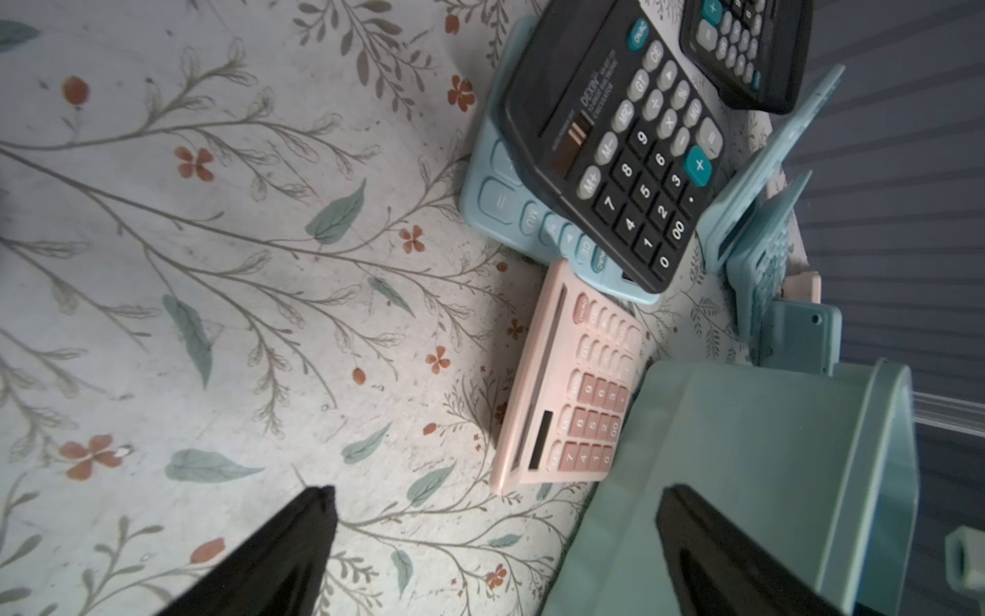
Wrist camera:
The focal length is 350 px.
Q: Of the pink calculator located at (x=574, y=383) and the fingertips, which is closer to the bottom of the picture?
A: the fingertips
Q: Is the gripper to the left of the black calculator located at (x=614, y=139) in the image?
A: yes
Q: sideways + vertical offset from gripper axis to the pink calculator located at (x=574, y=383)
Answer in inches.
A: right by 2.0 in and down by 1.9 in
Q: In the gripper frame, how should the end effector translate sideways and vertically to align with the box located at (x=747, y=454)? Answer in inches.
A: right by 6.0 in and down by 3.1 in
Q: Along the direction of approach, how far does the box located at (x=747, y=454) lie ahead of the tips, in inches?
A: roughly 3.4 in
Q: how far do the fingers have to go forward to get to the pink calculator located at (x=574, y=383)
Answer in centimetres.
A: roughly 11.1 cm
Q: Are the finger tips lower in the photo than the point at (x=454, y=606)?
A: no
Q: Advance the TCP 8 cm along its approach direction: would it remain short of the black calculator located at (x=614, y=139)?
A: yes
